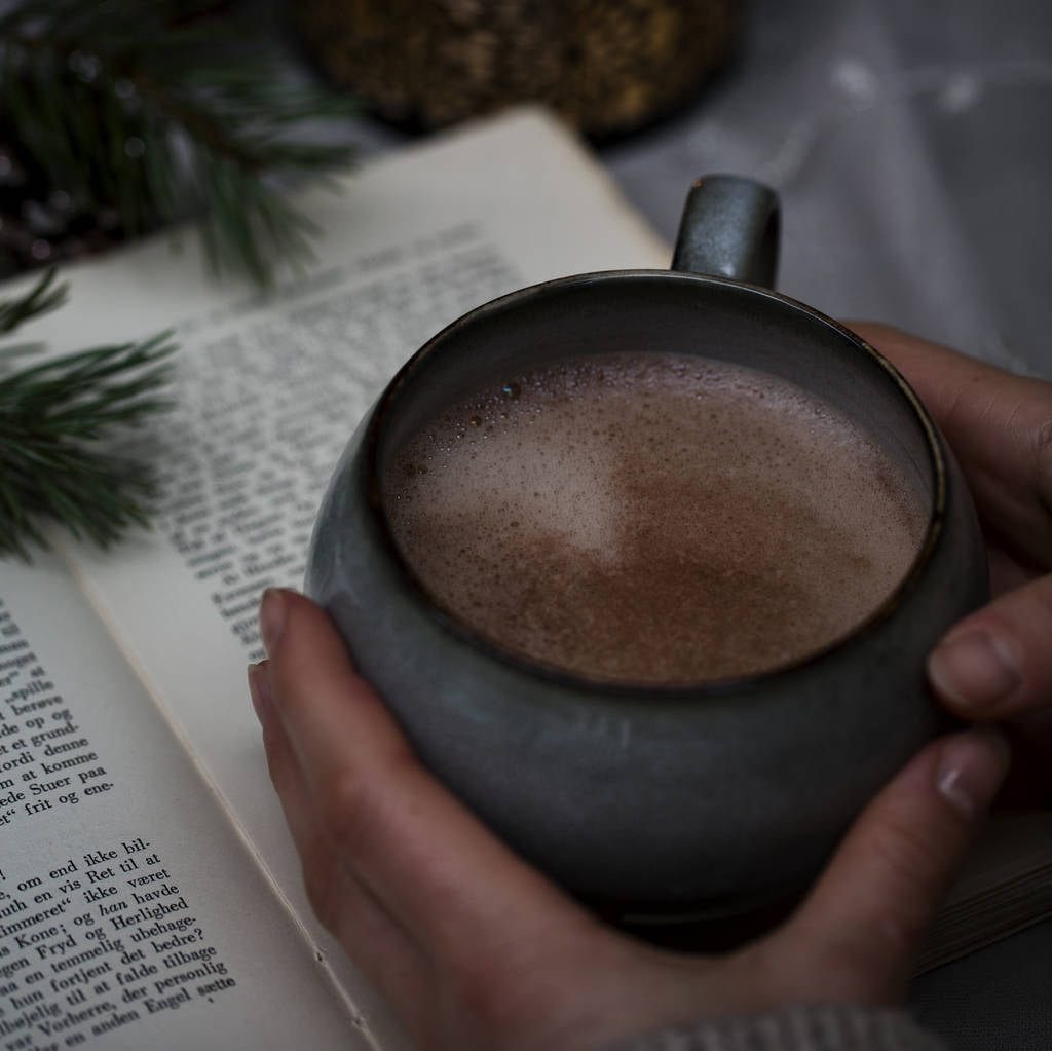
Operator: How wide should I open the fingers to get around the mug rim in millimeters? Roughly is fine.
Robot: 91 millimeters
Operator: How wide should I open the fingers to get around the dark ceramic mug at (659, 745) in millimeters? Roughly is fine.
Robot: 113 millimeters
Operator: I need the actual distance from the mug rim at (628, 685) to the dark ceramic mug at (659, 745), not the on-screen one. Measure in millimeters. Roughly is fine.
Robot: 10 millimeters
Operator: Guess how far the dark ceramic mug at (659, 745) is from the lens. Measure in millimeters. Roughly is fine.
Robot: 274 millimeters
